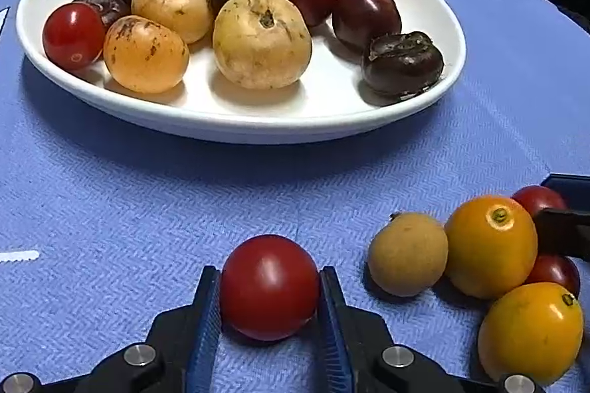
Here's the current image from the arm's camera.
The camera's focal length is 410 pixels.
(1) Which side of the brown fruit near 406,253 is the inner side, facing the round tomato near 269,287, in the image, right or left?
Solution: left
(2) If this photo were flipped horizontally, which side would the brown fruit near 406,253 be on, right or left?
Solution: left
